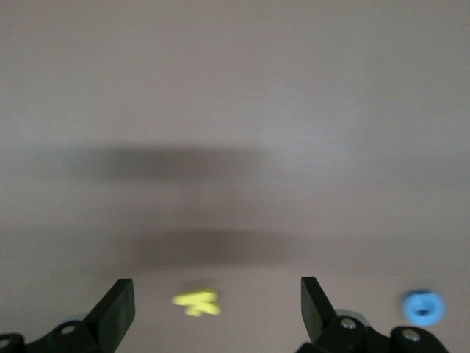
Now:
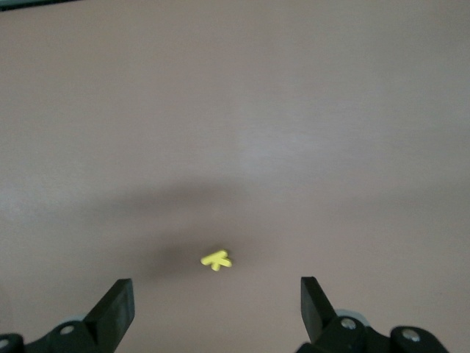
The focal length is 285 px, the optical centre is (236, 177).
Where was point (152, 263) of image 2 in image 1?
hidden
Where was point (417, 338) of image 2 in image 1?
on the gripper
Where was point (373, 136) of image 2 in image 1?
out of view
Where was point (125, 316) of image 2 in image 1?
on the gripper
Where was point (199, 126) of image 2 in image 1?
[226, 109]
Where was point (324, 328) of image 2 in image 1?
on the gripper
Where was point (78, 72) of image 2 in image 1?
out of view
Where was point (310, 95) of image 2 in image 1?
[394, 94]
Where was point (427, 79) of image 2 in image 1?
out of view
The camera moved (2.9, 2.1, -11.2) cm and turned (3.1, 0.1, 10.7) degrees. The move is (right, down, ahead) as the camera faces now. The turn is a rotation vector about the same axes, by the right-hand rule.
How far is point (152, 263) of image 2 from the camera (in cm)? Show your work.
Same point in image 1: hidden, so can't triangulate
Depth ~ 36.9 cm
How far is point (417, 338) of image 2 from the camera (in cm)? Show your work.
Same point in image 1: it moves with the camera, so can't triangulate
Depth ~ 9.2 cm
